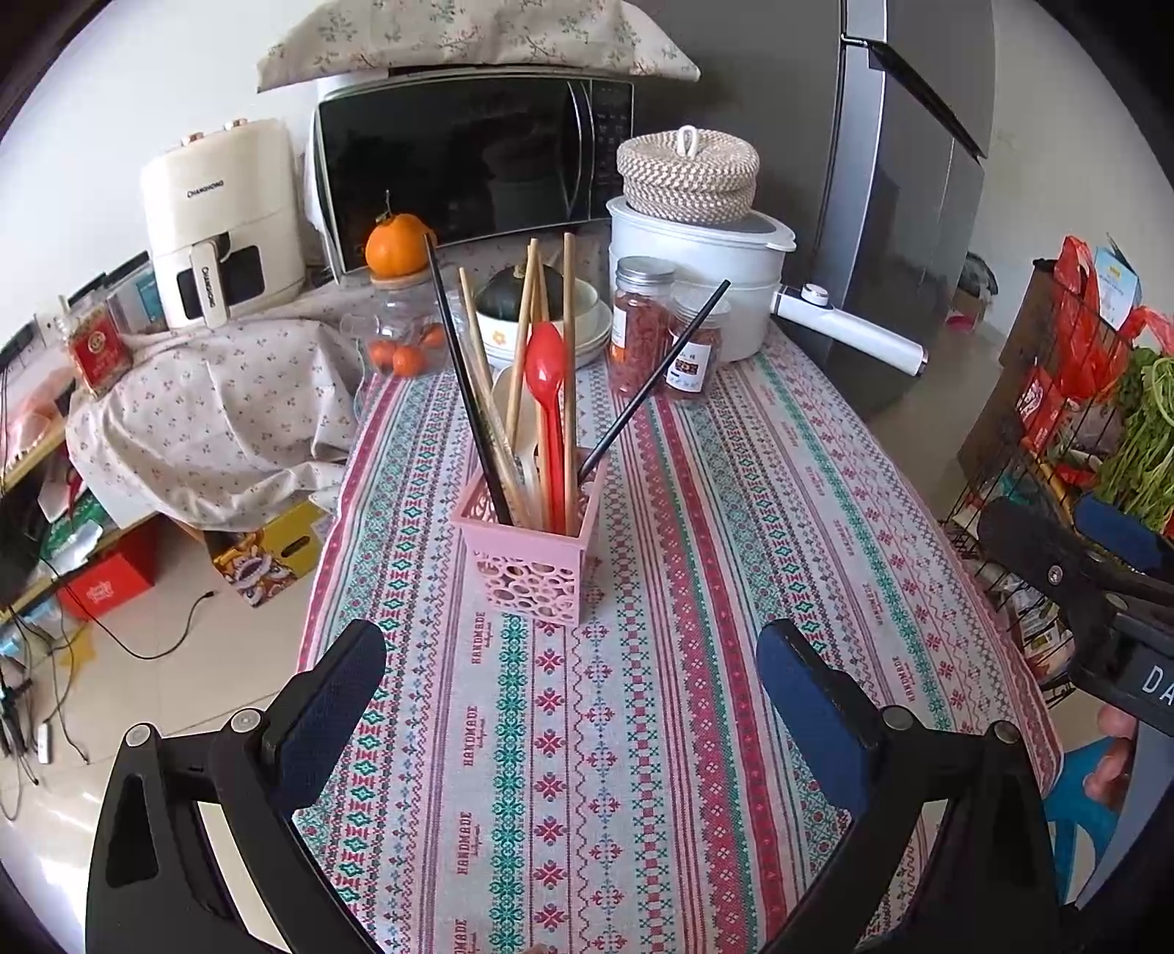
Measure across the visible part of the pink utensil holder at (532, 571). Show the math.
Actual span ≈ 7.7 cm
Edges: (451, 517), (590, 541)
Span in the image = sqrt((590 - 451)^2 + (541 - 517)^2) = 141 px
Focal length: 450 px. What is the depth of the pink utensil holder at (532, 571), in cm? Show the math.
Depth = focal length * actual span / span in the image = 450 * 7.7 / 141 = 24.6 cm
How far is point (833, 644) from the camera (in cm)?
28.3
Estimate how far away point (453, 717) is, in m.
0.256
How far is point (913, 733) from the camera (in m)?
0.058
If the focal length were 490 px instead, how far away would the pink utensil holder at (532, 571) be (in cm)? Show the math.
Depth = focal length * actual span / span in the image = 490 * 7.7 / 141 = 26.8 cm
